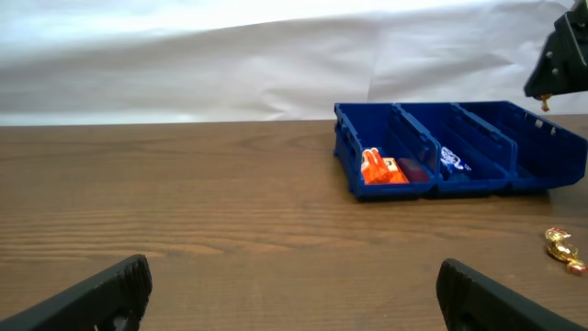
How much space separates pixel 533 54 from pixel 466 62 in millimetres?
132

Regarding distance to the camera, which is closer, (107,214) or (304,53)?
(107,214)

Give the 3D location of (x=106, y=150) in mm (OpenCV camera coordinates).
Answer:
(-308, -27, 502)

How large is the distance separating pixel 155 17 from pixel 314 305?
1.644 ft

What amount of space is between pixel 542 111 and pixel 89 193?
862 mm

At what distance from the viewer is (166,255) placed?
0.32 m

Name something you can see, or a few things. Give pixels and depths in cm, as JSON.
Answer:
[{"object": "white backdrop", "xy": [230, 63], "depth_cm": 53.7}]

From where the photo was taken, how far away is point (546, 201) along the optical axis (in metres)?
0.40

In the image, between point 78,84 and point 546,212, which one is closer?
point 546,212

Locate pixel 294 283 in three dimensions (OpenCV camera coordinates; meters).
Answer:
(0.007, 0.113, 0.288)

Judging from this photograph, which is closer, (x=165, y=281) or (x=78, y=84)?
(x=165, y=281)

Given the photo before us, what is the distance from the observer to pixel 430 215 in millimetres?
371

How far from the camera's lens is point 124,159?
479 mm

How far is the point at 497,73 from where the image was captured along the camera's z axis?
0.58 metres

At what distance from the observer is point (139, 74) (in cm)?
54.0

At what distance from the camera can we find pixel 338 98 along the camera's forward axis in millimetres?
582

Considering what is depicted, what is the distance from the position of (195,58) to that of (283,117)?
0.19 metres

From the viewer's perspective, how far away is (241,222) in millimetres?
357
